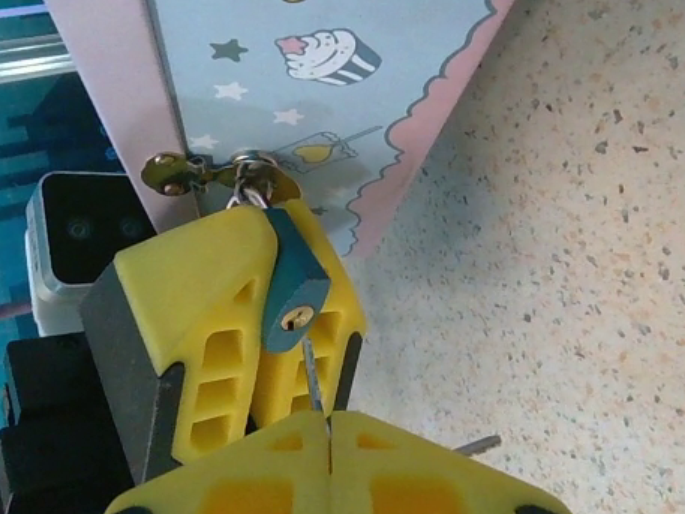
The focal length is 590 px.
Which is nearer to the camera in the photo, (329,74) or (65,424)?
(329,74)

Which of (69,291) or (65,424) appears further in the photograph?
(69,291)

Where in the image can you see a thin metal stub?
(477, 444)

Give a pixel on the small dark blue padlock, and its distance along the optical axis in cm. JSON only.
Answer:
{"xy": [290, 283], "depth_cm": 12.7}

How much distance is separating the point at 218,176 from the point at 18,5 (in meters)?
0.752

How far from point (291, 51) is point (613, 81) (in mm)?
85

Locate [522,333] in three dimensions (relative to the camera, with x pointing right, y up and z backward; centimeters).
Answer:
(6.3, -2.6, -20.8)

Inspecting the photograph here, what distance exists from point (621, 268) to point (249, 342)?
9.9cm

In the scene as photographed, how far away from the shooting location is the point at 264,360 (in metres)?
0.143

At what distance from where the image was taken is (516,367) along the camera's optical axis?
21.7cm

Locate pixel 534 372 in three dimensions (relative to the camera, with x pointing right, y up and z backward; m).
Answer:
(0.066, -0.040, -0.207)

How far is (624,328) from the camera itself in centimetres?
16.2

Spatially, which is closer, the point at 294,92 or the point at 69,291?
the point at 294,92

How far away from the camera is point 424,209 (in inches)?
9.92

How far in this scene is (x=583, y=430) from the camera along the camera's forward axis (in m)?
0.190

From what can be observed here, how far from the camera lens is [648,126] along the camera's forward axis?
137 mm

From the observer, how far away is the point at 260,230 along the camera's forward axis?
5.08 inches

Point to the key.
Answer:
[312, 378]

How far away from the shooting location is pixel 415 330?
294 mm

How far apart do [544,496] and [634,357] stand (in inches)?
4.26
